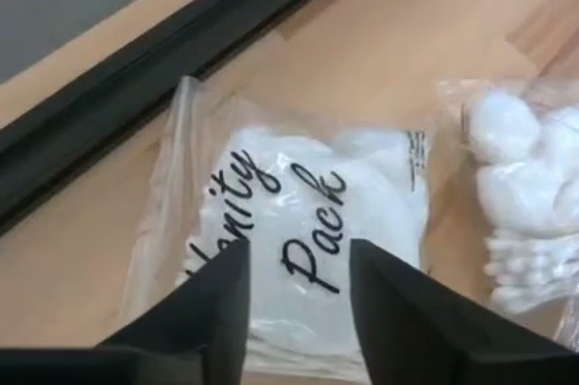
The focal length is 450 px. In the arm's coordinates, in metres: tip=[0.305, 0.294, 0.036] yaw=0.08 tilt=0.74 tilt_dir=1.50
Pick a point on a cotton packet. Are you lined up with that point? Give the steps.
Cotton packet: at (565, 204)
Spot straight below the gripper: (288, 276)
Error right in the image ~ 0.096 m
Error up in the image ~ 0.025 m
Image right, in the arm's axes = (cos(yaw), sin(yaw)) = (cos(0.08), sin(0.08)) = (0.997, 0.080)
Image up, in the arm's axes = (-sin(yaw), cos(yaw)) = (-0.080, 0.997)
Move = error right * image right + error up * image up = 0.096 * (0.997, 0.080) + 0.025 * (-0.080, 0.997) = (0.094, 0.033) m
Target = tip + move = (0.305, 0.294) + (0.094, 0.033) = (0.399, 0.327) m
Length of the move = sqrt(0.094**2 + 0.033**2) = 0.100 m
Lined up (within 0.02 m)? 0.100 >= 0.02, so no
